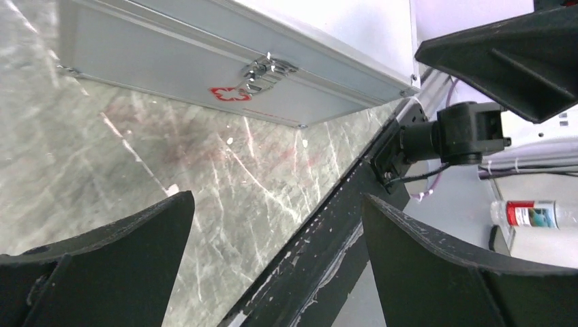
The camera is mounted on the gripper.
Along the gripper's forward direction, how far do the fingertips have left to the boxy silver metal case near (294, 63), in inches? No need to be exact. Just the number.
4

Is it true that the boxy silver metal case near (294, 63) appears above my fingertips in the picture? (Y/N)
Y

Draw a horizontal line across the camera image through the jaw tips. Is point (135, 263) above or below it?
below

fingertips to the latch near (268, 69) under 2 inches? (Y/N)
N

